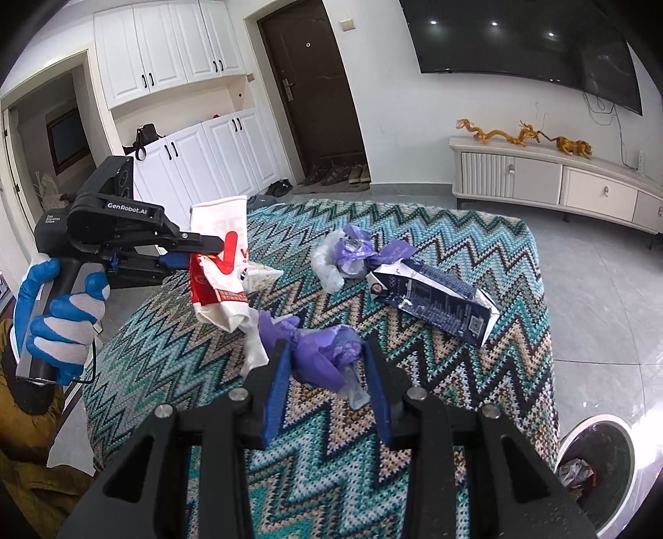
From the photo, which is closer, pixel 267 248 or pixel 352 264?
pixel 352 264

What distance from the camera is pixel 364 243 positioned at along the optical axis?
0.962 feet

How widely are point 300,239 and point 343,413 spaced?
11.86 inches

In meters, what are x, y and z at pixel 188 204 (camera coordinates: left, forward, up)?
(1.048, 1.652, 0.566)

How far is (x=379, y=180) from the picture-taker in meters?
1.658

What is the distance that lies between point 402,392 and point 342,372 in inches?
1.63

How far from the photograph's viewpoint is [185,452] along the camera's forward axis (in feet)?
0.192

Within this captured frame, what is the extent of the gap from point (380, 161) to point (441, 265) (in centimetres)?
150.6

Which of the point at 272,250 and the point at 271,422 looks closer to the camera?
the point at 271,422

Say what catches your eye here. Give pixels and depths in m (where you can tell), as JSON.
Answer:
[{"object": "bin", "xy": [597, 456]}, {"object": "dark blue carton", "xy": [435, 299], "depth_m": 0.215}, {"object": "purple wrapper", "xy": [327, 357], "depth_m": 0.115}, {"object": "zigzag cloth", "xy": [456, 249], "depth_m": 0.296}]

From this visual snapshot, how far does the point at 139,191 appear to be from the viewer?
127.9 centimetres

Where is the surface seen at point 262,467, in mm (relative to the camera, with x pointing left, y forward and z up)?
(50, 150, -143)

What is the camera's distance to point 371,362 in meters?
0.103

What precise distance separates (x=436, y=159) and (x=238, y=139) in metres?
1.661

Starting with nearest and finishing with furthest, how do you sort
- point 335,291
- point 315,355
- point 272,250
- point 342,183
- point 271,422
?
point 271,422, point 315,355, point 335,291, point 272,250, point 342,183

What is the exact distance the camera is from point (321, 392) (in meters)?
0.197

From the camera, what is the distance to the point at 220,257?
18.1cm

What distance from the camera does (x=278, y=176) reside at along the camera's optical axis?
8.078ft
